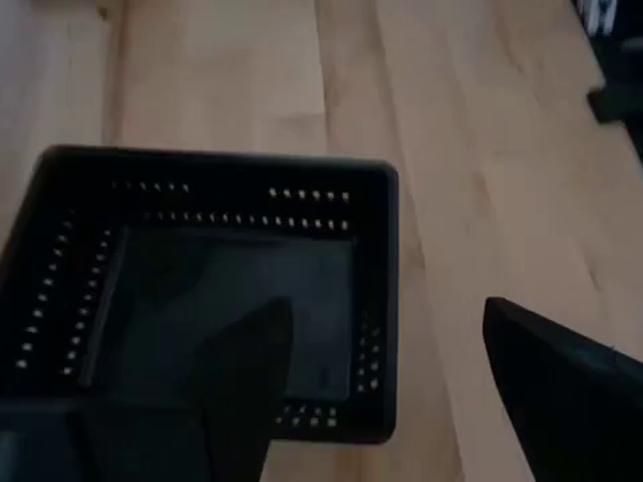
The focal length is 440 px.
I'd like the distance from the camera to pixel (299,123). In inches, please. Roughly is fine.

12 inches.

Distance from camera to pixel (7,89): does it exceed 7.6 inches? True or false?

True.

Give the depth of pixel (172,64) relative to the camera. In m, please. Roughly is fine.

0.33 metres.

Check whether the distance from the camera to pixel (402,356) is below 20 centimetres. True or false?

False.

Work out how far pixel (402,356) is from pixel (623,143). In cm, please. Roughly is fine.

22 centimetres.

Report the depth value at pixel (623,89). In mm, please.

306 millimetres.

